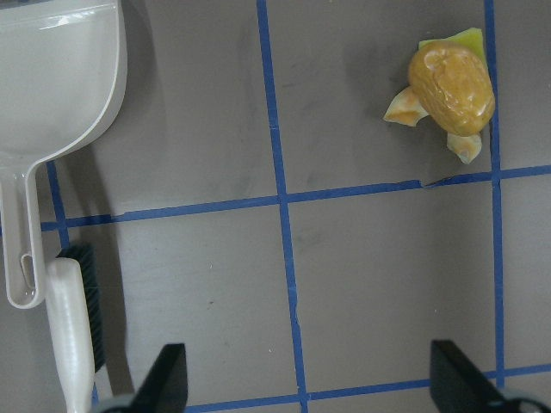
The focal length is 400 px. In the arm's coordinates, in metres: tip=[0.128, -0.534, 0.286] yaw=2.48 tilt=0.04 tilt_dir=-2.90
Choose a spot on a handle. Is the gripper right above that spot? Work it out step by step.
Handle: at (21, 237)
Where the gripper would land: (284, 241)
Gap right in the image ≈ -0.240 m
Gap up in the image ≈ 0.022 m
Image right, in the arm's axes = (cos(yaw), sin(yaw)) = (cos(2.48), sin(2.48)) = (-0.789, 0.614)
Image up, in the arm's axes = (-sin(yaw), cos(yaw)) = (-0.614, -0.789)
Move = gap right × image right + gap up × image up = -0.240 × (-0.789, 0.614) + 0.022 × (-0.614, -0.789) = (0.176, -0.165) m
New position = tip + move = (0.128, -0.534) + (0.176, -0.165) = (0.304, -0.699) m
Length of the move = √(0.176² + (-0.165)²) = 0.241 m
Lined up (within 0.02 m)? 0.241 ≥ 0.02, so no
